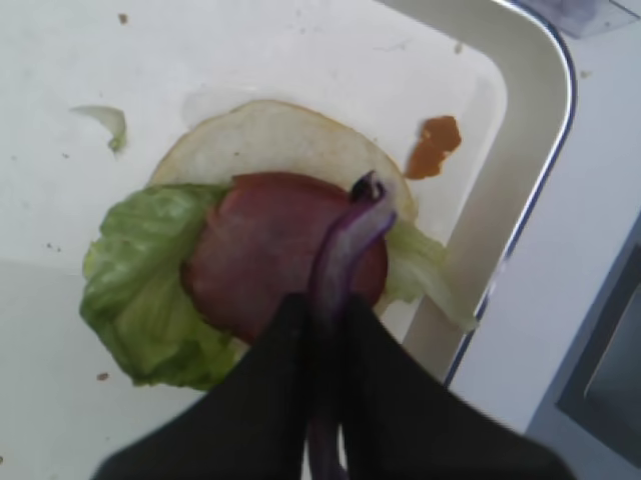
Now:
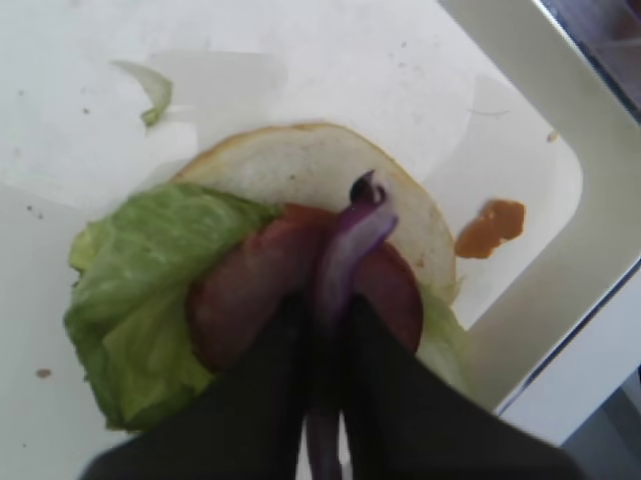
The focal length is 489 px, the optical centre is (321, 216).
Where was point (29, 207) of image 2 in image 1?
[48, 245]
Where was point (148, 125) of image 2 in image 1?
[115, 151]
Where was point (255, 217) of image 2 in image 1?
[209, 195]
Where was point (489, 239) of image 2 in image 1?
[434, 156]
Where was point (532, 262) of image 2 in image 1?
[482, 164]
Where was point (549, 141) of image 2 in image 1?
[457, 53]
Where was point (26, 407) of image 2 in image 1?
[99, 406]
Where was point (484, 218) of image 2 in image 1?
[422, 139]
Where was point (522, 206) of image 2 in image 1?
[452, 118]
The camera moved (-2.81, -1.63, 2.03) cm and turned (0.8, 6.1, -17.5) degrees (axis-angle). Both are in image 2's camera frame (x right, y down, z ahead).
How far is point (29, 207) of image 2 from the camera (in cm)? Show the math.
Match in image 1: (48, 245)
Lens distortion: small
Without the rotation = (48, 245) rotated by (-0.8, -6.1, 17.5) degrees = (-21, 156)
Parallax in y = 156 - 207 = -51 px
Pixels from centre = 156 - 216 = -60 px
Depth = (focal length * move down - pixels from centre * move ahead) / parallax = (489 * (-1.63) - (-60) * 2.03) / (-51) = (-797.07 - (-121.8)) / (-51) = -675.27 / (-51) = 13.2 cm
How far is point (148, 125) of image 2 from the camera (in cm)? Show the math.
Match in image 1: (115, 151)
Lens distortion: small
Without the rotation = (115, 151) rotated by (-0.8, -6.1, 17.5) degrees = (82, 85)
Parallax in x = 82 - 148 = -66 px
Pixels from centre = 82 - 321 = -239 px
Depth = (focal length * move right - pixels from centre * move ahead) / parallax = (489 * (-2.81) - (-239) * 2.03) / (-66) = (-1374.09 - (-485.17)) / (-66) = -888.92 / (-66) = 13.5 cm
